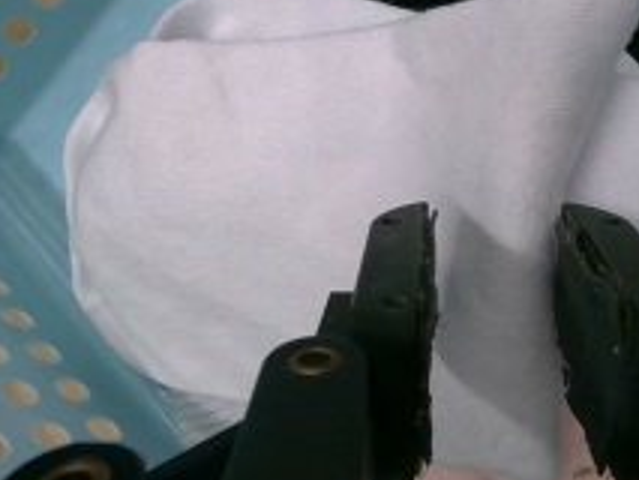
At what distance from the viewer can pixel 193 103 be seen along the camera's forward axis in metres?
0.142

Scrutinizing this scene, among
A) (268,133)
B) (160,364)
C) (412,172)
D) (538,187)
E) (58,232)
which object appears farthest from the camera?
(58,232)

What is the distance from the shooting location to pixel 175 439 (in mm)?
189

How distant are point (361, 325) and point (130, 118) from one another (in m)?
0.094

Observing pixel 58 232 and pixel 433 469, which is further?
pixel 58 232

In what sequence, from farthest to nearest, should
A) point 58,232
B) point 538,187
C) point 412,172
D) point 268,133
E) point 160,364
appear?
point 58,232, point 160,364, point 268,133, point 412,172, point 538,187

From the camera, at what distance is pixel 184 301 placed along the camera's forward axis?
15.7cm

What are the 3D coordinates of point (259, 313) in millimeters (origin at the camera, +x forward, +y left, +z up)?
(147, 12, -16)

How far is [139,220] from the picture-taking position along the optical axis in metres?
0.155

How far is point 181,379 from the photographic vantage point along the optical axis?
16.8 centimetres

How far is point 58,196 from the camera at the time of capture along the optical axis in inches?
9.15

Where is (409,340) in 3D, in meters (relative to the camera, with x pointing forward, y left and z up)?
(0.072, -0.010, -0.011)

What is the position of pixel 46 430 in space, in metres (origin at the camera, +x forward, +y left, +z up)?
(0.165, 0.062, -0.044)

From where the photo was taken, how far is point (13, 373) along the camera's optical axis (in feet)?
0.584

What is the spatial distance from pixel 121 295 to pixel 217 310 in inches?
1.18

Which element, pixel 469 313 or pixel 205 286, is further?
pixel 205 286

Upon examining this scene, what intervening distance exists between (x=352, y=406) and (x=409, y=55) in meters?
0.080

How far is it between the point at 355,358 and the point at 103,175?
10.6 cm

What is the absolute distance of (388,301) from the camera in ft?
0.246

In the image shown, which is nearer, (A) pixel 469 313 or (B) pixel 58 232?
(A) pixel 469 313

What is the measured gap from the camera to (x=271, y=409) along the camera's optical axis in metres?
0.064

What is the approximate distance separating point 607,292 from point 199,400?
12.2 cm

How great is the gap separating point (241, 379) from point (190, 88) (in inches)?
2.60
